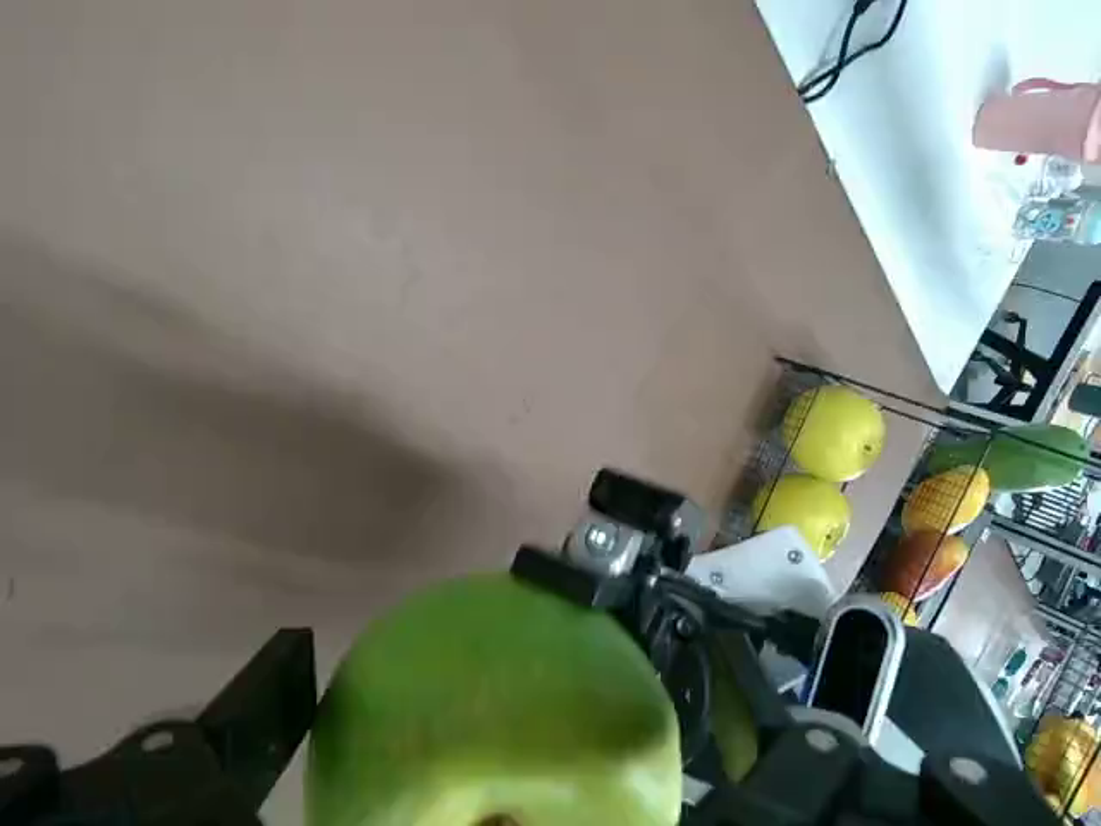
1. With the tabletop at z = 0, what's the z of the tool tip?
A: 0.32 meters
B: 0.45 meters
A: 0.32 meters
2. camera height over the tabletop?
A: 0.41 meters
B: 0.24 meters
A: 0.41 meters
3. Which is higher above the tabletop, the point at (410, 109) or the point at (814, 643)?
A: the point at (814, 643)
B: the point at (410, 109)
A: the point at (814, 643)
